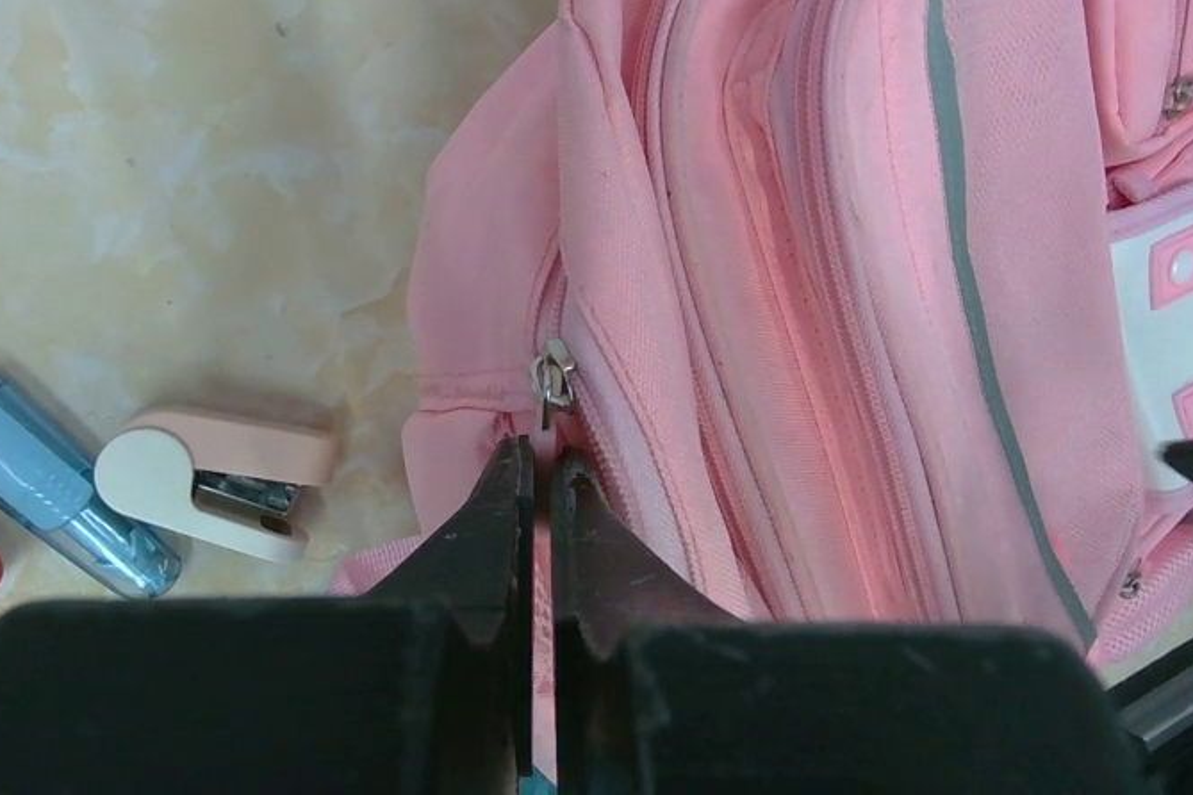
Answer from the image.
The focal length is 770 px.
What would the white stapler measure tip to tip?
a) 0.037 m
b) 0.079 m
c) 0.115 m
d) 0.054 m
d) 0.054 m
Is it the white stapler or the metal zip slider at (553, 366) that's closer to the camera?
a) the metal zip slider
b) the white stapler
a) the metal zip slider
How far should the jaws open to grab the white stapler?
a) 0.024 m
b) 0.016 m
c) 0.037 m
c) 0.037 m
How far apart are the white stapler at (200, 473) and the metal zip slider at (553, 366) in real space, point to point?
a) 0.145 m
b) 0.278 m
c) 0.076 m
d) 0.530 m
a) 0.145 m
